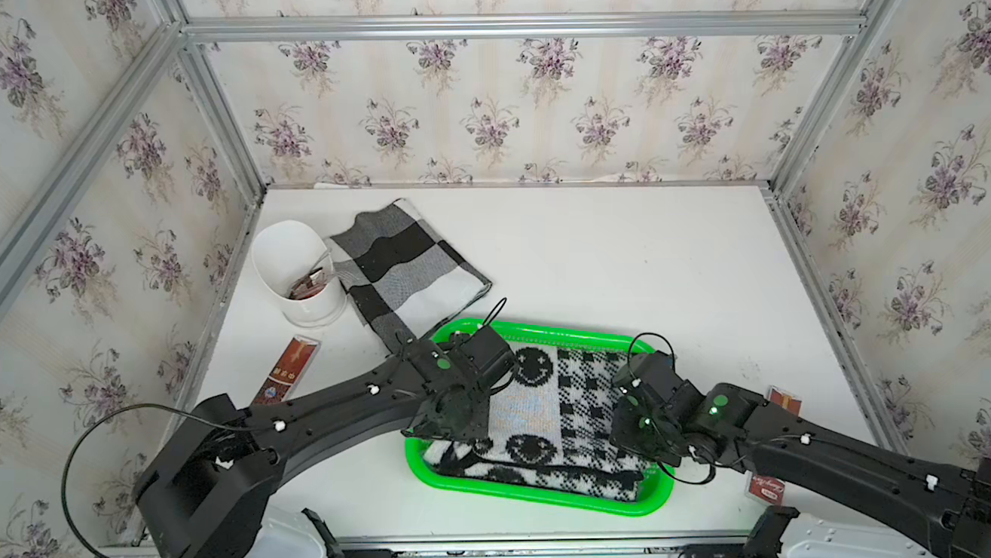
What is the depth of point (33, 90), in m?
0.683
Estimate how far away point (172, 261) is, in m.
0.970
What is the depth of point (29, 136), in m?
0.691
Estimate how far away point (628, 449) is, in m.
0.752
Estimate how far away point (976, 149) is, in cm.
79.0
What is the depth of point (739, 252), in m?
1.130
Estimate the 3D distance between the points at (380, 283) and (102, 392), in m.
0.446
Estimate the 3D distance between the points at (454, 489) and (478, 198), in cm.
63.9
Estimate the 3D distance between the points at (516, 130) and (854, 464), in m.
0.855
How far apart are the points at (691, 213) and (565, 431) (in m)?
0.609
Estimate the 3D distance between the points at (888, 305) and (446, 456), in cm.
79.5
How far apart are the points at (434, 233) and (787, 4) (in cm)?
77.4
